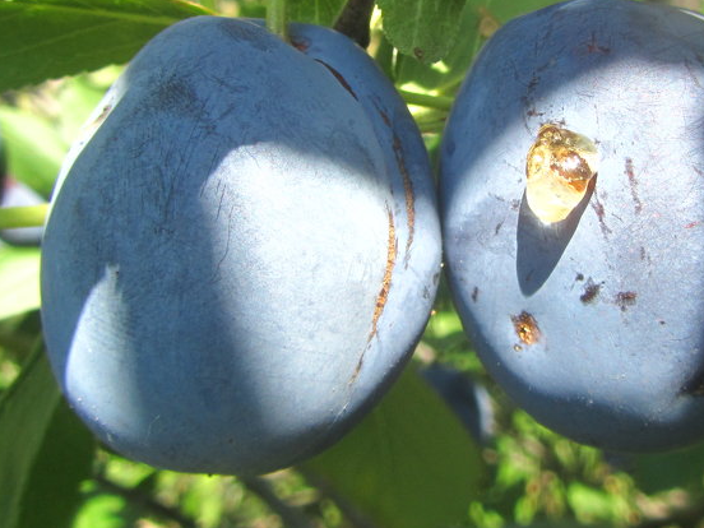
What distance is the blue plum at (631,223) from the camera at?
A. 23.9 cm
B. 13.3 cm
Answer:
B.
